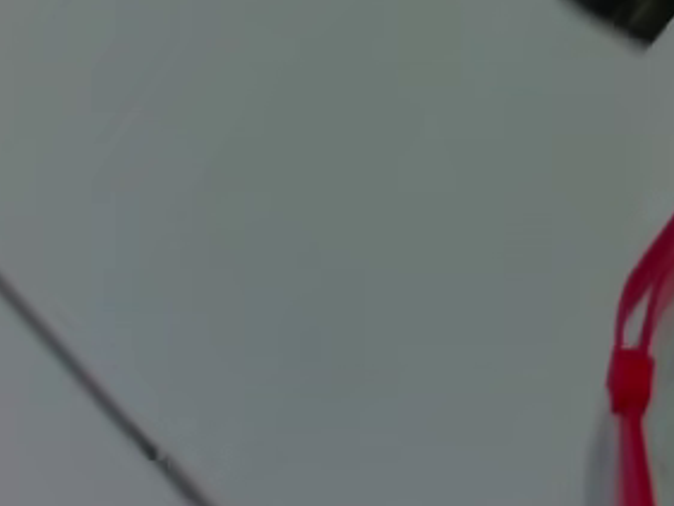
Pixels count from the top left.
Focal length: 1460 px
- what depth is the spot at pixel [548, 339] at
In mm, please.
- 493 mm
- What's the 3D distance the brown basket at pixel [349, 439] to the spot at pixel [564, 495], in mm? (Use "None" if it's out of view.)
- None
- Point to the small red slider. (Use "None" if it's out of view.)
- [629, 382]
